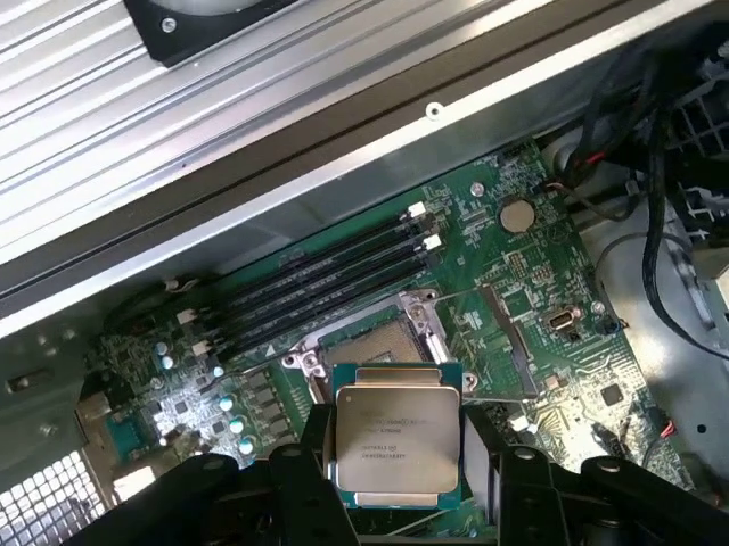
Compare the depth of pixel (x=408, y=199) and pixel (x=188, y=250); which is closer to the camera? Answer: Pixel (x=188, y=250).
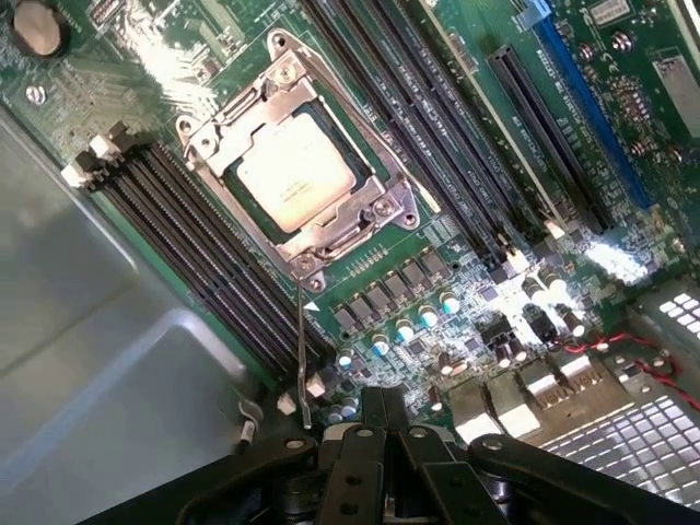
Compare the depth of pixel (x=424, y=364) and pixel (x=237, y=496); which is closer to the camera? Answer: Pixel (x=237, y=496).
